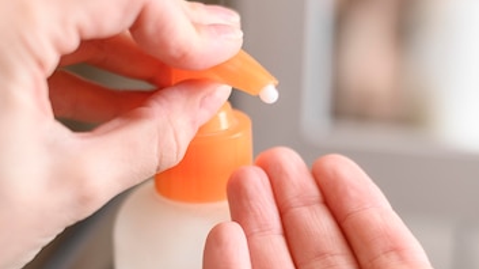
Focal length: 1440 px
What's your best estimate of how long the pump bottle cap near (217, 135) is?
2.1 inches
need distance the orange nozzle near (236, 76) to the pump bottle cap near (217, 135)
1.0 inches
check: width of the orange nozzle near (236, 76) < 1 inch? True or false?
true
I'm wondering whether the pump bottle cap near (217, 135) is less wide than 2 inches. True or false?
true
